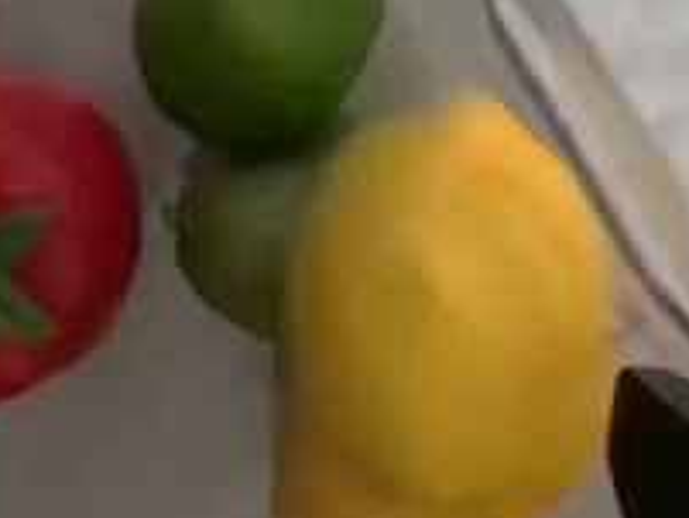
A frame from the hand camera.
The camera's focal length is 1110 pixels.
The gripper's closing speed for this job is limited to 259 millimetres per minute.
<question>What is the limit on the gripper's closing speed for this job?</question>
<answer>The gripper's closing speed is limited to 259 millimetres per minute.</answer>
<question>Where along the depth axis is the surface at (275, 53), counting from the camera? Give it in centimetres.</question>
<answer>The surface at (275, 53) sits about 17.6 cm away.</answer>
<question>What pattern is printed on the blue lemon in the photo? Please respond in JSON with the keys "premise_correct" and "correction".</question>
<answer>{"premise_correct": false, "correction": "The lemon is yellow rather than blue, and no printed pattern is visible on it."}</answer>
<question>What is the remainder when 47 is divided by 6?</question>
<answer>The remainder is 5.</answer>
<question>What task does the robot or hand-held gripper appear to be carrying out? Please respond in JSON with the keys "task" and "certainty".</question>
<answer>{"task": "Possibly picking up or sorting items that look like fruit and vegetables", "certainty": "low"}</answer>
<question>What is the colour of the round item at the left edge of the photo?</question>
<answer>The round item at the left edge is red.</answer>
